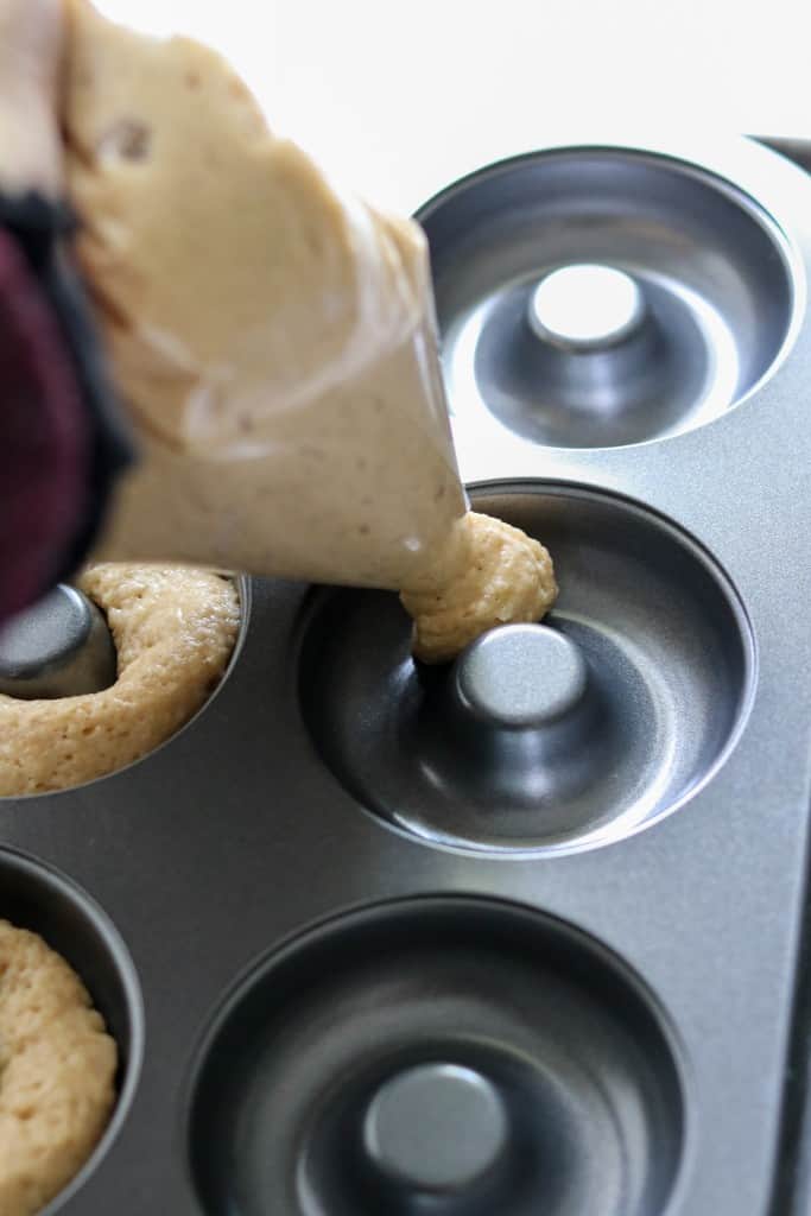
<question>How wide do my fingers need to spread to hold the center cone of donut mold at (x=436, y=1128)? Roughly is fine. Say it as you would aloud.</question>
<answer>Two centimetres</answer>
